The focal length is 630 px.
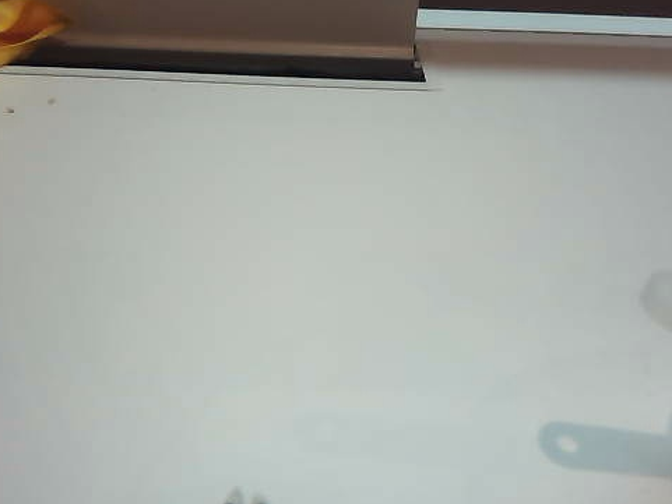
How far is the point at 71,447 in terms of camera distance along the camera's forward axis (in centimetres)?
23.4

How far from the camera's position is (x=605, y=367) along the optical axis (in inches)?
11.18

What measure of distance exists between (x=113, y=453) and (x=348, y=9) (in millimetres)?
469

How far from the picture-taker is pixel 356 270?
0.331m

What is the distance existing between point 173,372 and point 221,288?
5.8cm

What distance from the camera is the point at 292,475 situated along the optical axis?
23.1 cm

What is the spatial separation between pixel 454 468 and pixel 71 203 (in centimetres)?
26.2

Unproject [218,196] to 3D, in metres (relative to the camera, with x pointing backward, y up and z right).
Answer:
(-0.381, 0.034, -0.071)

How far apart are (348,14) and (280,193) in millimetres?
274

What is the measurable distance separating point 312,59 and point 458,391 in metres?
0.387

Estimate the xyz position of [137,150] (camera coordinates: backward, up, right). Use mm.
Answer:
(-422, 68, -133)

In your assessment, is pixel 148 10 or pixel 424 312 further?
pixel 148 10

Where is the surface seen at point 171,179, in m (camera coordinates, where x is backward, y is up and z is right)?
(-0.395, 0.046, -0.103)

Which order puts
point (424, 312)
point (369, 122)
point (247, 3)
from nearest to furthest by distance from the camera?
1. point (424, 312)
2. point (369, 122)
3. point (247, 3)

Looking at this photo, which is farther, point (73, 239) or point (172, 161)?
point (172, 161)

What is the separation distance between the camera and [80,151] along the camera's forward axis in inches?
16.38

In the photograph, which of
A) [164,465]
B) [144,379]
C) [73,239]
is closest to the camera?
[164,465]

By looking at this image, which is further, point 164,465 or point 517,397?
point 517,397

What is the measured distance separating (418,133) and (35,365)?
30.2 cm

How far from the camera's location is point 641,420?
26.1cm

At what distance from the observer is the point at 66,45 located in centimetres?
57.2

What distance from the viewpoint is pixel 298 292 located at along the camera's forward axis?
31.4 centimetres

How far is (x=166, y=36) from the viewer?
59.3 cm
